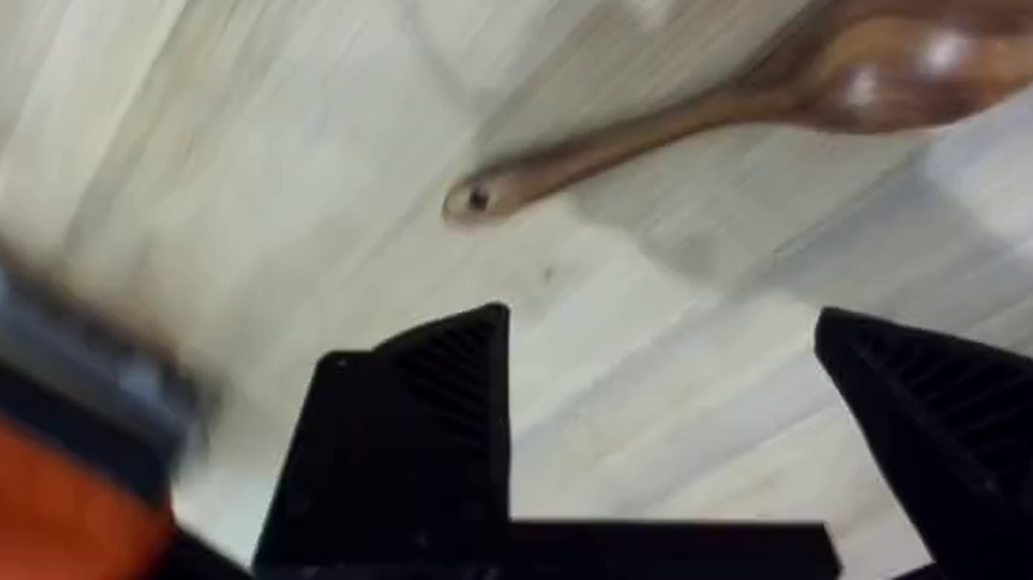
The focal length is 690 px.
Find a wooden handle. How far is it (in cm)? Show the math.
Location: (524, 177)
Edge pixels: (444, 211), (750, 94)
Apparent size = sqrt((750 - 444)**2 + (211 - 94)**2) = 328 px
Physical size ~ 15.0 cm
Distance from the camera = focal length * physical size / apparent size = 690 * 15.0 / 328 = 31.6 cm
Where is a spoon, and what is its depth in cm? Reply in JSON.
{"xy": [949, 23], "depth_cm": 23.9}
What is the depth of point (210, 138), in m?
0.356
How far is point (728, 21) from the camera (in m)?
0.281
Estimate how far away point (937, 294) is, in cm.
31.8
